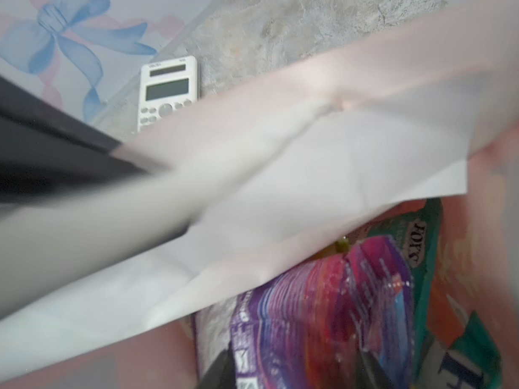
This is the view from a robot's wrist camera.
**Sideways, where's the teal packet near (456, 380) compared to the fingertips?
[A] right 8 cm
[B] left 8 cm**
A

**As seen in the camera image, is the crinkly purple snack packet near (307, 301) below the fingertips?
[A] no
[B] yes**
A

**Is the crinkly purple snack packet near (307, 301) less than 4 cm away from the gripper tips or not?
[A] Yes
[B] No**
A

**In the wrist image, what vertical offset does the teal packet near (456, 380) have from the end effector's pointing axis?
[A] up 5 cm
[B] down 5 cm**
B

